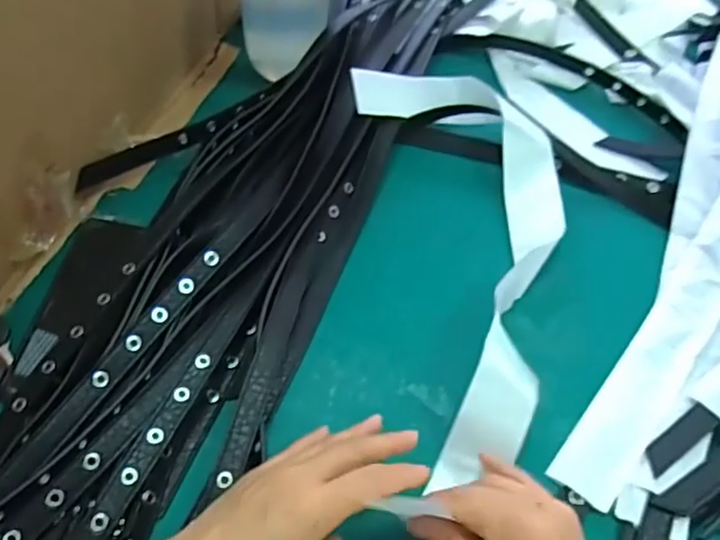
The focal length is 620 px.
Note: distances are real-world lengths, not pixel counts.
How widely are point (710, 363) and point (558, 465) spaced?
14.1cm

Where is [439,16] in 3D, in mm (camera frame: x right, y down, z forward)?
(85, -273, 674)

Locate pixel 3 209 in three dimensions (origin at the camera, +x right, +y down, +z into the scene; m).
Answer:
(-0.257, -0.044, 0.433)

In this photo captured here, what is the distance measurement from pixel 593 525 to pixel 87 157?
1.558ft

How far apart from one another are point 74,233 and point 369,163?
0.26 m

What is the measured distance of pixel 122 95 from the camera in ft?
1.75

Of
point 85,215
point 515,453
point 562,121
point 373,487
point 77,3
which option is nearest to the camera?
point 373,487

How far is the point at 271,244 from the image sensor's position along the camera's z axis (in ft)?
1.62

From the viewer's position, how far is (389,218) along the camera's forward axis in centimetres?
55.6

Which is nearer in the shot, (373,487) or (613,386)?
(373,487)

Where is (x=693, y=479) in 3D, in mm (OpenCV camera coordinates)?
(226, 143, 439)

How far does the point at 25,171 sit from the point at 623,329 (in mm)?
481

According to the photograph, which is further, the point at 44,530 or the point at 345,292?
the point at 345,292

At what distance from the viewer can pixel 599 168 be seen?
0.60 m

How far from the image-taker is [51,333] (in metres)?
0.45

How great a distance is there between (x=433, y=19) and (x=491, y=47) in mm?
69

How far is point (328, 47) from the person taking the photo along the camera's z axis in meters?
0.60

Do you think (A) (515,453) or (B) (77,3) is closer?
(A) (515,453)

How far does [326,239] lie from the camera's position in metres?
0.53

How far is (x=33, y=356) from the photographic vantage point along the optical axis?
436 millimetres

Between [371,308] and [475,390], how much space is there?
115 mm

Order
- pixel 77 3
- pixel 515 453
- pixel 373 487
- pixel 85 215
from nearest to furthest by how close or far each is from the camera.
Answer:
pixel 373 487
pixel 515 453
pixel 77 3
pixel 85 215

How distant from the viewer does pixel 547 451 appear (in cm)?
45.6
